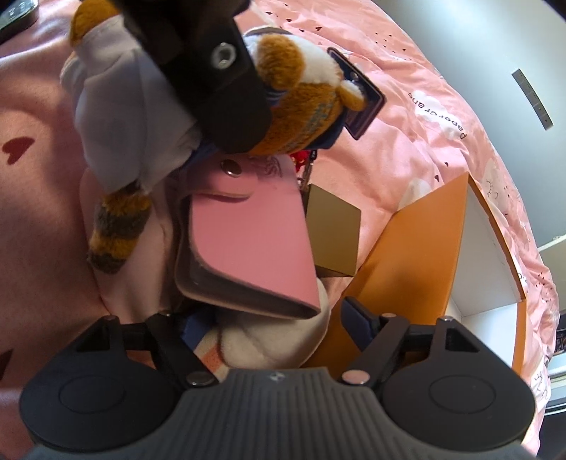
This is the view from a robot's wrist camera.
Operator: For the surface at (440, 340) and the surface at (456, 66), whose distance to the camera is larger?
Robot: surface at (456, 66)
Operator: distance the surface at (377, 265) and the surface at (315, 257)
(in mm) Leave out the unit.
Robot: 80
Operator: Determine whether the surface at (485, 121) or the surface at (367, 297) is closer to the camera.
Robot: surface at (367, 297)
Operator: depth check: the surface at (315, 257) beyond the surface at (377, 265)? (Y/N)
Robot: N
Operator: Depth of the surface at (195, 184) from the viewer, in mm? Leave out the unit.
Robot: 80
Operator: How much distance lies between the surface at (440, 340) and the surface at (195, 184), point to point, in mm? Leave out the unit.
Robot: 92
